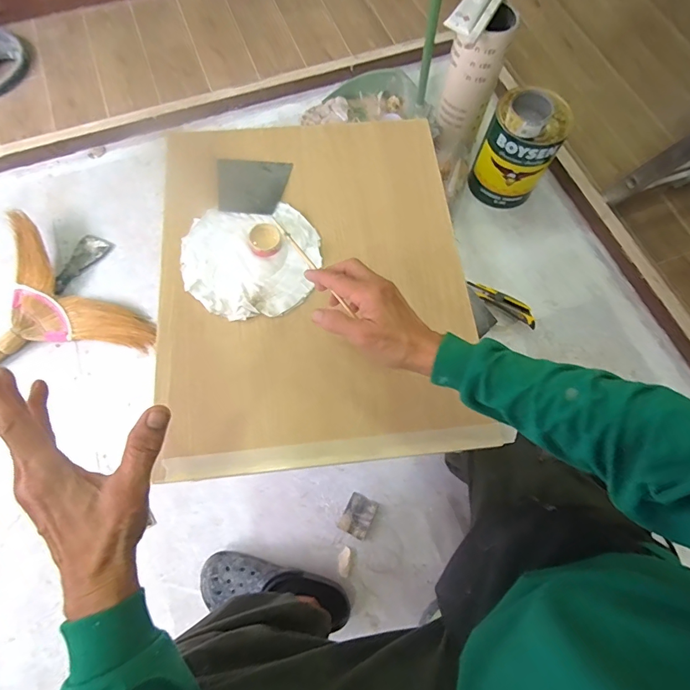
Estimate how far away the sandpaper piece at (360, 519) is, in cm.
77.2
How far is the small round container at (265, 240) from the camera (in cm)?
52.9
